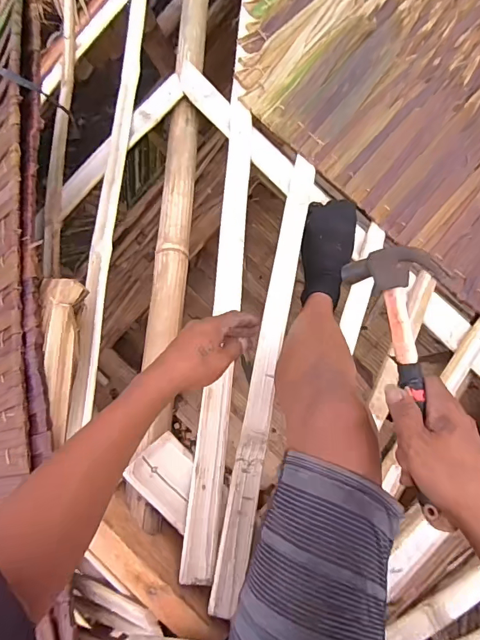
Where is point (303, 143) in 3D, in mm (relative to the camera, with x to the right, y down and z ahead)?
(122, -341, 828)

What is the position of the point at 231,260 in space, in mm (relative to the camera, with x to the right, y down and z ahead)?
(-14, -98, 699)

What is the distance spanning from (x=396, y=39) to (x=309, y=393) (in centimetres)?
84.3

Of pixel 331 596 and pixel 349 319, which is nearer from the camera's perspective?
pixel 331 596

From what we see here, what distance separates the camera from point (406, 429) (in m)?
0.358

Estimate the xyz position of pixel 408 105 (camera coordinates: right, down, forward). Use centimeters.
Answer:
(34.3, -43.7, 87.1)

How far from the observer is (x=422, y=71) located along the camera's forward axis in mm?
913

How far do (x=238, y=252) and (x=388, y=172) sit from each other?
0.360m

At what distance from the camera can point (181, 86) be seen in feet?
2.782

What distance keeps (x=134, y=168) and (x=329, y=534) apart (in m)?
2.495

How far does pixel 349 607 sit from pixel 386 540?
0.238ft

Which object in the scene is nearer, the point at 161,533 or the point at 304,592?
the point at 304,592

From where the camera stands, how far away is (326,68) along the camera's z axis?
85.1cm

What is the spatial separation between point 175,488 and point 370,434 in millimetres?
280

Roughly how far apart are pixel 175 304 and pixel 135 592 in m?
0.392

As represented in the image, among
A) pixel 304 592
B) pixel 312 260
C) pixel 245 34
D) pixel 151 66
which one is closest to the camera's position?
pixel 304 592

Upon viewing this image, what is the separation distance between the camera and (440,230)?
0.807m

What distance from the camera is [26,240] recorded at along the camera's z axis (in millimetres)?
624

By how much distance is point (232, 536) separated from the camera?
54.5cm

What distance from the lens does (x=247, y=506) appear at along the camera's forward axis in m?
0.566

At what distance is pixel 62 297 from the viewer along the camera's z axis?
60.6 centimetres

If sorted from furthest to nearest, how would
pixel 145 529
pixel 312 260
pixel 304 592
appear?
pixel 312 260 → pixel 145 529 → pixel 304 592

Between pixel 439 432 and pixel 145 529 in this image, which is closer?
pixel 439 432
